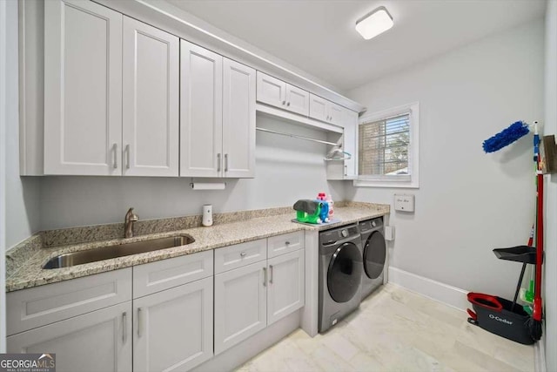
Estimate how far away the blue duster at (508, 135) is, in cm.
169.2
